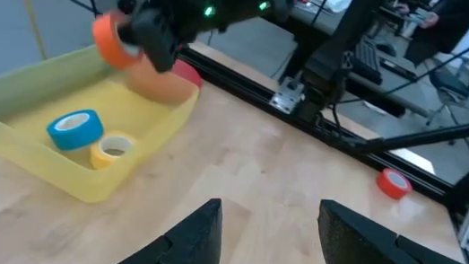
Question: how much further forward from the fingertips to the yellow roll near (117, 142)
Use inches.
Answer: That'd be 10.9 inches.

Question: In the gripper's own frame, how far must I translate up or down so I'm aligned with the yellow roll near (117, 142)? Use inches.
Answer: The up/down move of the end effector in its own frame that lines it up with the yellow roll near (117, 142) is 2.3 inches down.

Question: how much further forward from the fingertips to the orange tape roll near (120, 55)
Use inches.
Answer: That'd be 8.9 inches.

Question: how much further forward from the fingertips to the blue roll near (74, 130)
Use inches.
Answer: That'd be 9.6 inches.

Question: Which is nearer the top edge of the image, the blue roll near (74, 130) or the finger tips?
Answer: The blue roll near (74, 130) is closer to the top edge than the finger tips.

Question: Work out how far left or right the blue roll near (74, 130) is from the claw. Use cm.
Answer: Just about 21.5 centimeters to the left.

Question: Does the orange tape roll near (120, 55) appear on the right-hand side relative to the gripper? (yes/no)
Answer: no

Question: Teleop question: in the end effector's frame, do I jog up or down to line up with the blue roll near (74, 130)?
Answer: In the tool frame, the vertical direction toward the blue roll near (74, 130) is down.

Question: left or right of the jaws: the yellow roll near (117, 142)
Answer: Left!

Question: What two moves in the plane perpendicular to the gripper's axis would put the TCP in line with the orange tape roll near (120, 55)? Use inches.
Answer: Shift 5.4 inches to the left and 2.1 inches up.

